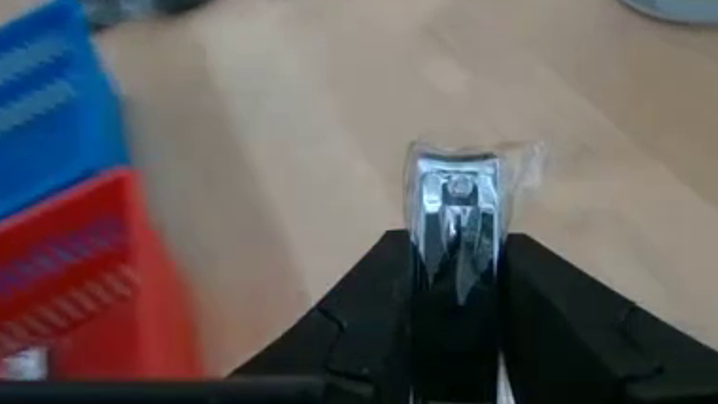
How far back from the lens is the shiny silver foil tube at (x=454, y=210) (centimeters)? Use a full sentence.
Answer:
The distance between the lens and the shiny silver foil tube at (x=454, y=210) is 10.1 cm.
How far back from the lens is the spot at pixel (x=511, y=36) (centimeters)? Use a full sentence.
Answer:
The distance between the lens and the spot at pixel (x=511, y=36) is 28.8 cm.
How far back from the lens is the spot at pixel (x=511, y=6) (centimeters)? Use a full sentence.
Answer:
The distance between the lens and the spot at pixel (x=511, y=6) is 30.1 cm.
